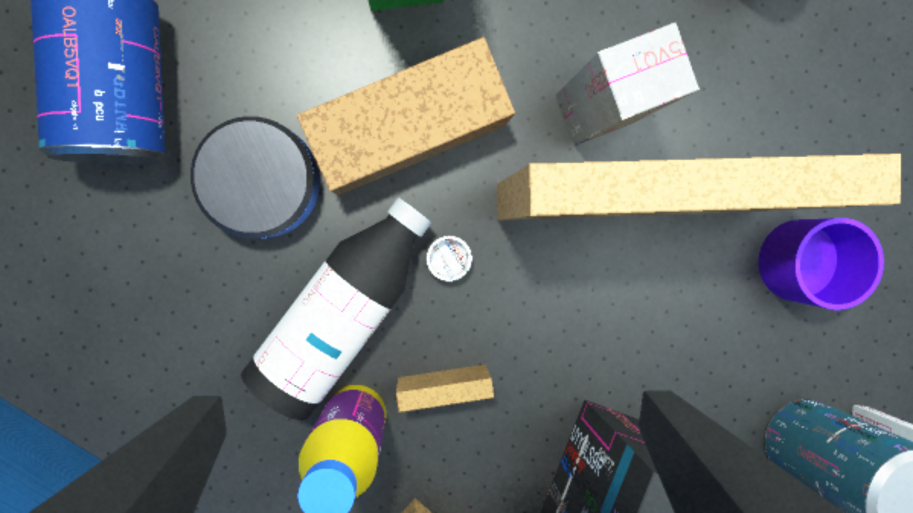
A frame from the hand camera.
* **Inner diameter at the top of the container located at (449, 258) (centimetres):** 2.9
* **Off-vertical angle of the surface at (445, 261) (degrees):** 90
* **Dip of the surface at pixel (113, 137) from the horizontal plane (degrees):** 34
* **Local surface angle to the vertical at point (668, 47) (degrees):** 90
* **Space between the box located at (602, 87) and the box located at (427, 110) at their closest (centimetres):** 4.4
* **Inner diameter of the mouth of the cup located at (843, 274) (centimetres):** 5.9
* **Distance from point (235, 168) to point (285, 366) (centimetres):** 14.1
